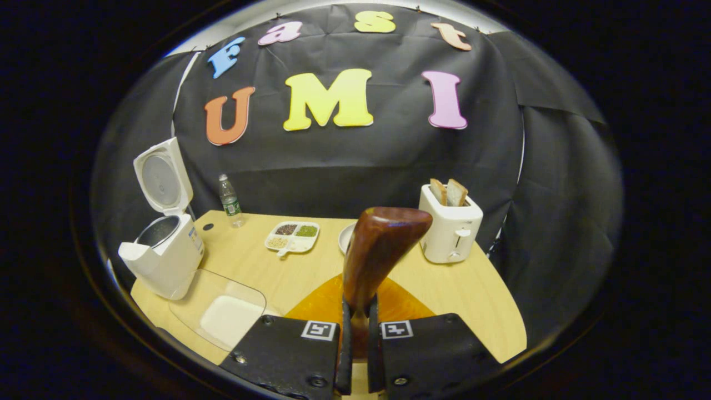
- How much distance separates the camera from the plate @ 344,239? (in cm)
- 50.7 cm.
- how much further is the spot at 476,120 than the wooden table @ 471,294 from the cam
(in cm)
- 26.2 cm.
- How far away does the dark wooden spoon @ 378,252 sit from the point where this was shot? (in cm)
- 7.1 cm.
- Compute the norm of the vector from the wooden table @ 471,294 to the plate @ 344,239. (in cm)
- 38.4 cm.
